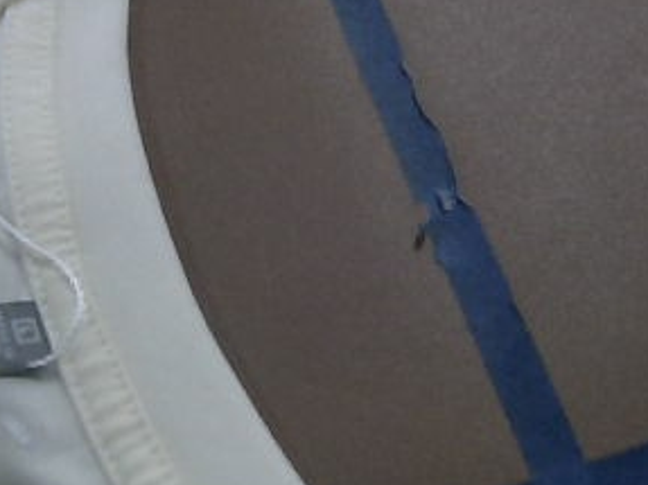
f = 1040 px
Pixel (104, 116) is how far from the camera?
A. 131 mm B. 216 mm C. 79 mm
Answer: B
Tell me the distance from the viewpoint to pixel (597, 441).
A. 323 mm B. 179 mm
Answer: B
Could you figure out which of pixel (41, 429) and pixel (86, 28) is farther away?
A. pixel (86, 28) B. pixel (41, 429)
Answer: A
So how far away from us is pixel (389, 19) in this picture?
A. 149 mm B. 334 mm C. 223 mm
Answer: C
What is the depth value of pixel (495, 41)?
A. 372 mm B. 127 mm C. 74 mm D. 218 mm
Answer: D
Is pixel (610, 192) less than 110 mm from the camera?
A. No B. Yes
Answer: A
